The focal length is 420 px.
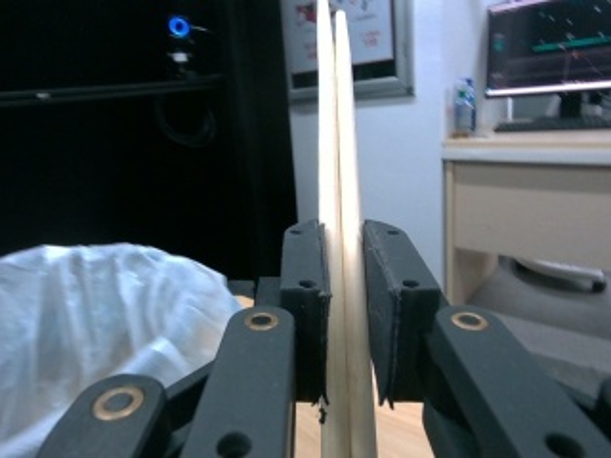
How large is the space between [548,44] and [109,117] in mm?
1598

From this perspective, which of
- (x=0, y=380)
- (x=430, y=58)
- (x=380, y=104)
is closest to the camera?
(x=0, y=380)

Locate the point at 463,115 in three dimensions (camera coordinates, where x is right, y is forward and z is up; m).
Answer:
(0.576, 1.509, 0.415)

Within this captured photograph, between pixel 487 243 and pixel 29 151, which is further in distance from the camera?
pixel 487 243

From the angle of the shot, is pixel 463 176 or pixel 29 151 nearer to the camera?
pixel 29 151

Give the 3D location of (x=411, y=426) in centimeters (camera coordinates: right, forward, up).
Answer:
(12.1, 46.9, -22.5)

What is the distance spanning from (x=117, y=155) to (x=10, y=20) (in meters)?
0.480

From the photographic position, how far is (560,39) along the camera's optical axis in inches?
58.31

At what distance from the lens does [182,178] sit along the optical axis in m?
1.681

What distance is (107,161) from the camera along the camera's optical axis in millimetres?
1450

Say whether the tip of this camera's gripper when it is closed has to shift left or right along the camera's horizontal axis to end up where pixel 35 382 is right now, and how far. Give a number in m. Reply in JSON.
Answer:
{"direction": "left", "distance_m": 0.203}

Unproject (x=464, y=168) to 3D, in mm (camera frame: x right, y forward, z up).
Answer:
(573, 1485, 216)

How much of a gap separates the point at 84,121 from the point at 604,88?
1790 millimetres

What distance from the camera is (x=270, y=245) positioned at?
6.006 feet

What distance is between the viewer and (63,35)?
1.265 m

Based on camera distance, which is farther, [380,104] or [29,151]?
[380,104]

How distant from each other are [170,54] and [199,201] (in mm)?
577

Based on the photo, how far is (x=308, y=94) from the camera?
1.798 m

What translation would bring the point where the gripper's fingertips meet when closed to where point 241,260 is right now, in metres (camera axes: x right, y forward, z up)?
(-0.305, 1.821, -0.140)

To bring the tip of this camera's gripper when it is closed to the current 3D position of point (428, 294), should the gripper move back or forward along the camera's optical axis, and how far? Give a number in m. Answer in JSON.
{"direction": "back", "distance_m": 0.037}

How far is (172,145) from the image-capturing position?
5.330 ft

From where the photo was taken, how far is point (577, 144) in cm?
124.5

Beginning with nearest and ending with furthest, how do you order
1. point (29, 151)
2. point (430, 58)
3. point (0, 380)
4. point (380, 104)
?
point (0, 380)
point (29, 151)
point (430, 58)
point (380, 104)

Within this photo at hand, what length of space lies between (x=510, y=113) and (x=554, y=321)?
3.229 feet

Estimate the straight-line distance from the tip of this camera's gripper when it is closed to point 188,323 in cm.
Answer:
11.9

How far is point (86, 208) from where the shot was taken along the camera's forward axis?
1.429 meters

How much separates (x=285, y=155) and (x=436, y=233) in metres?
0.673
